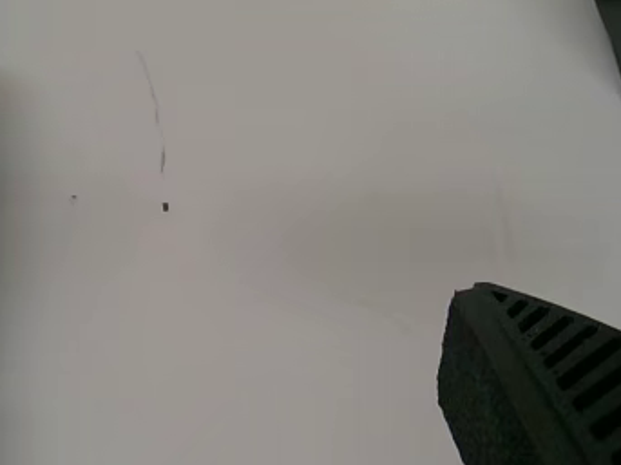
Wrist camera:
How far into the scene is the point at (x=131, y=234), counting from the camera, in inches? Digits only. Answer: 17.0
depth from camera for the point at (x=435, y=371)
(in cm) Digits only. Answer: 43.2
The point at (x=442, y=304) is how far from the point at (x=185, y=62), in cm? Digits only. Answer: 24.3
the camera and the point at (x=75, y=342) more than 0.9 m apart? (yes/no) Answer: No
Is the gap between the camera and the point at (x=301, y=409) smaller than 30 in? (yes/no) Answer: Yes
